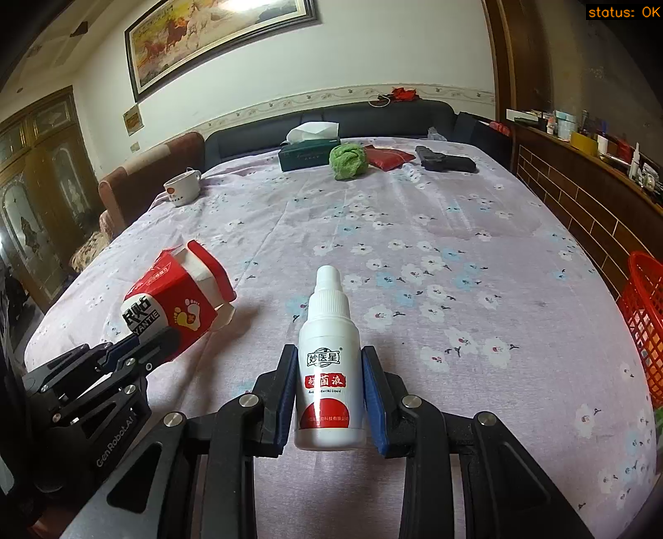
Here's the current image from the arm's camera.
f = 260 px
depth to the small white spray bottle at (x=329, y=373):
0.10 m
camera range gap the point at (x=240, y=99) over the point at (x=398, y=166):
1.03 m
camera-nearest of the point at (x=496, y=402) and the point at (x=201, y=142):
the point at (x=496, y=402)
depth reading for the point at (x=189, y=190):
0.49 m
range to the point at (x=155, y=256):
0.33 m
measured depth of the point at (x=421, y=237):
0.26 m
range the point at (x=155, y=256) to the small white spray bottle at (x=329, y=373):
0.36 m
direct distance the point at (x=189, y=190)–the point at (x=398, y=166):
0.46 m
